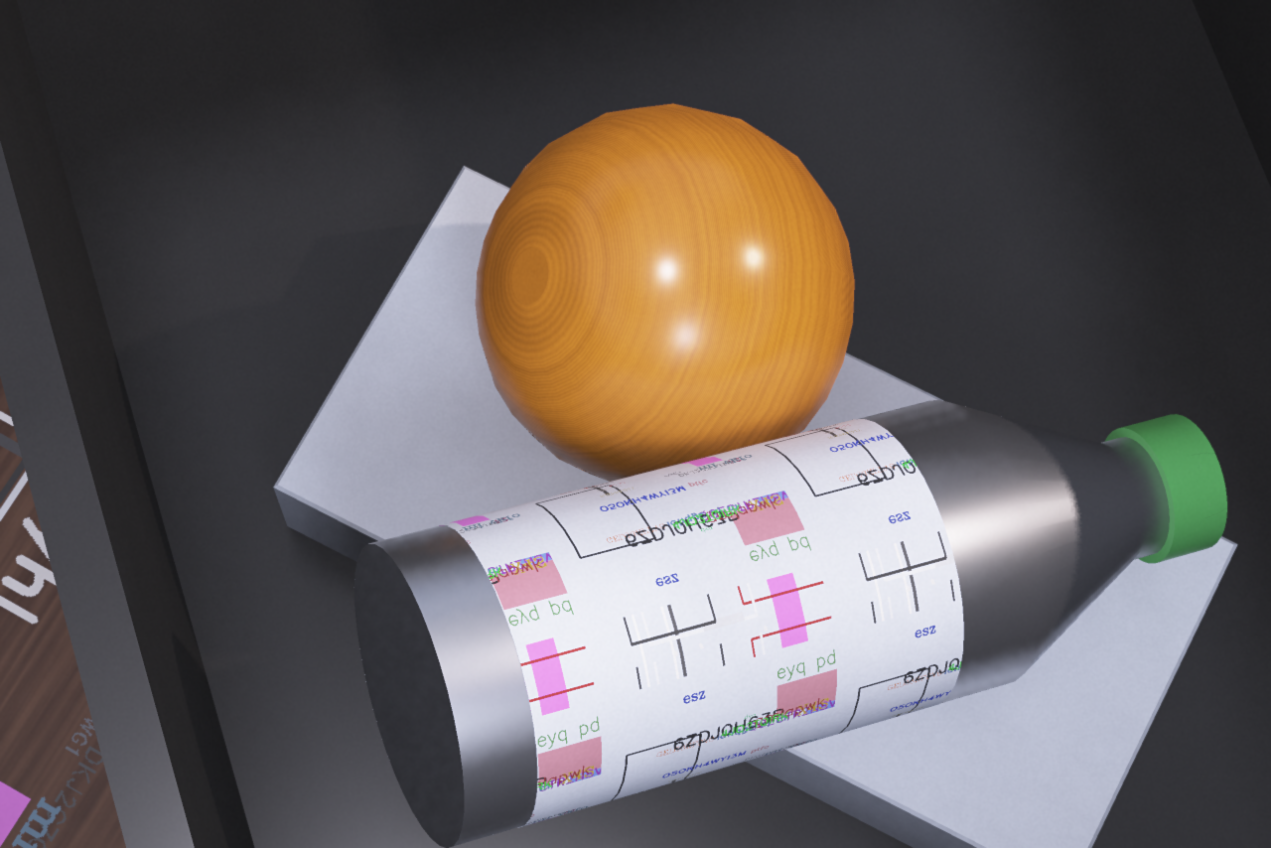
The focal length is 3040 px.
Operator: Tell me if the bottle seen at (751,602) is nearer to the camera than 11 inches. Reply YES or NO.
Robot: NO.
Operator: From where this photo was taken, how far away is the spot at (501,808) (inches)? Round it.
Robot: The depth is 23 inches.
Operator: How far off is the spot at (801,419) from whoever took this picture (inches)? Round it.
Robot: Approximately 25 inches.
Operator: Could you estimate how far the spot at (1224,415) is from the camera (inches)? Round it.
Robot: It's roughly 28 inches from the lens.
